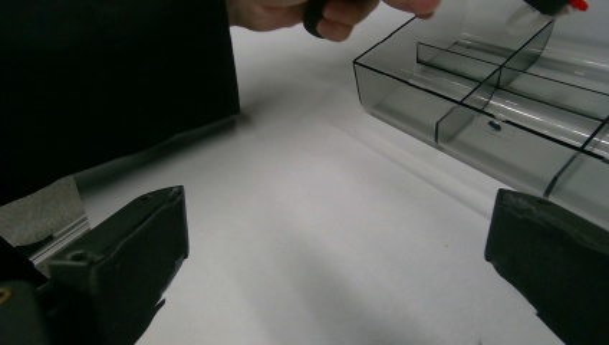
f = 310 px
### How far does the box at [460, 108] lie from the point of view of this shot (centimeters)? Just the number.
14.7

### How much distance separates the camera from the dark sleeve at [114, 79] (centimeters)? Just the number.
20.3

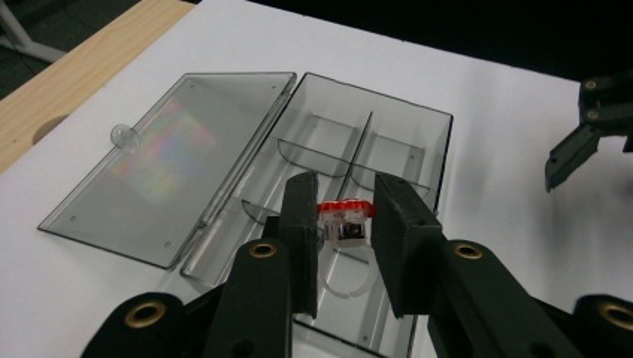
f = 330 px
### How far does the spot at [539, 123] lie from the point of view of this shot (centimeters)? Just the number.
31.0

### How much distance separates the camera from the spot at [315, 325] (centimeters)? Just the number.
20.1

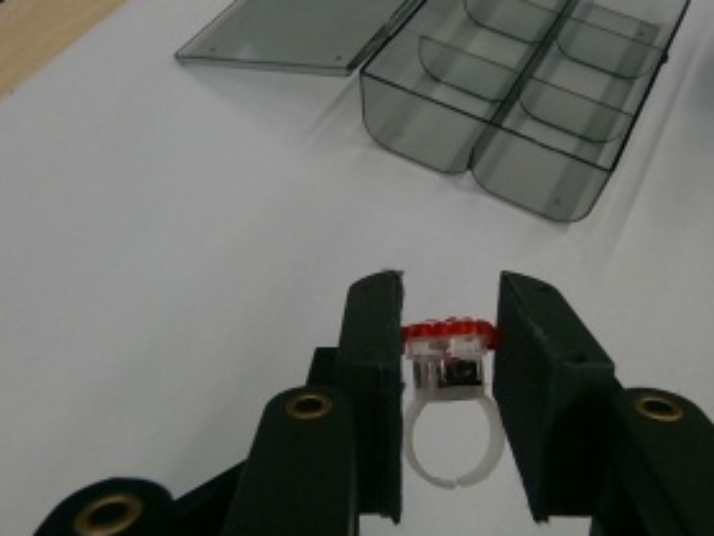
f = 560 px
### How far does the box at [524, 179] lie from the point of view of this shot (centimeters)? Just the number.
25.4

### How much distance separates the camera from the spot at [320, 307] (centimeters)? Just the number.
24.7

